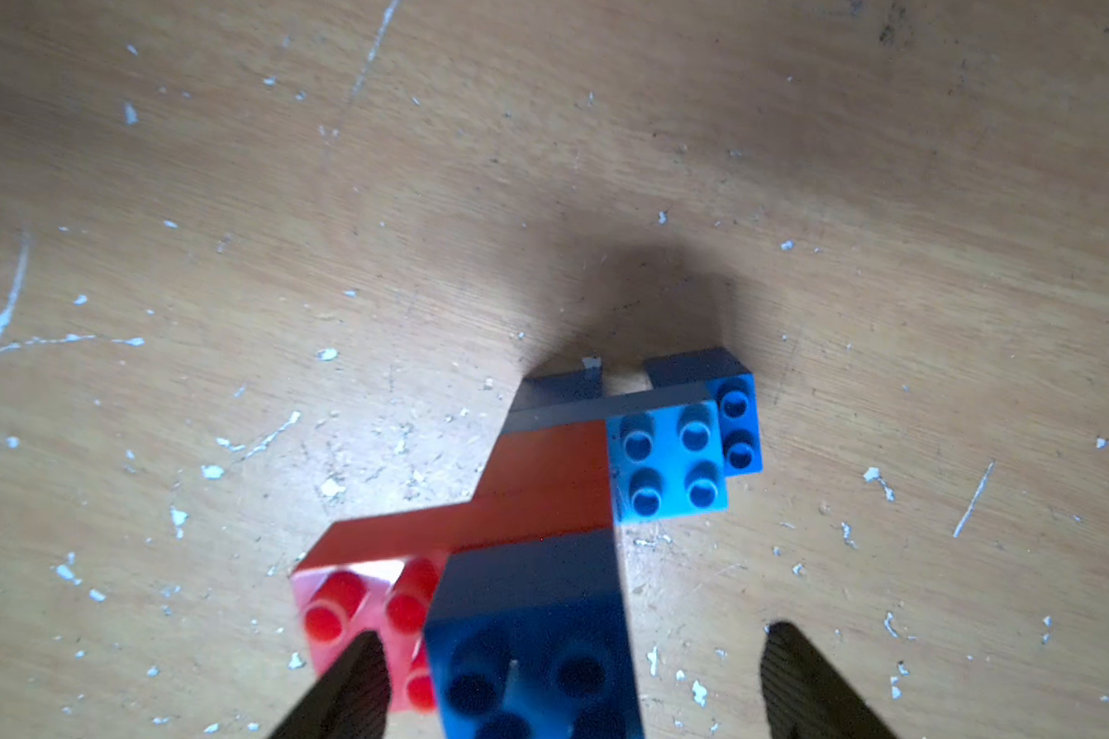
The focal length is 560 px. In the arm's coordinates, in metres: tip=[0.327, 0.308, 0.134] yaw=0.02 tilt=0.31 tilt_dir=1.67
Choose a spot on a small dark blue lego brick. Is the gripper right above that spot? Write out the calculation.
Small dark blue lego brick: at (527, 632)
Spot straight below the gripper: (573, 427)
Offset right in the image ≈ -0.006 m
Offset up in the image ≈ 0.014 m (as if seen from straight overhead; perspective puts the point's pixel below the landing spot)
Image right, in the arm's axes = (cos(yaw), sin(yaw)) = (cos(0.02), sin(0.02)) = (1.000, 0.020)
Image up, in the arm's axes = (-sin(yaw), cos(yaw)) = (-0.020, 1.000)
Move = offset right * image right + offset up * image up = -0.006 * (1.000, 0.020) + 0.014 * (-0.020, 1.000) = (-0.006, 0.014) m
Target = tip + move = (0.327, 0.308) + (-0.006, 0.014) = (0.321, 0.322) m
Length of the move = sqrt((-0.006)^2 + 0.014^2) = 0.015 m
Lined up (within 0.02 m)? 0.015 < 0.02, so yes
